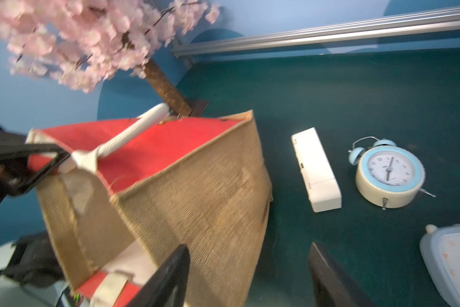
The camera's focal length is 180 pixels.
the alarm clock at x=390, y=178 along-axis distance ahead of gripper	18 cm
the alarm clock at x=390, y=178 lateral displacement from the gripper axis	right: 23 cm
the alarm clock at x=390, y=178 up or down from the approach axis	down
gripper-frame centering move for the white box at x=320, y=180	right: 13 cm / down: 8 cm
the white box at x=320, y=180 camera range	31 cm
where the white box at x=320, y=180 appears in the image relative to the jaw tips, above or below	above
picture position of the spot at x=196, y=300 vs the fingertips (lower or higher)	lower
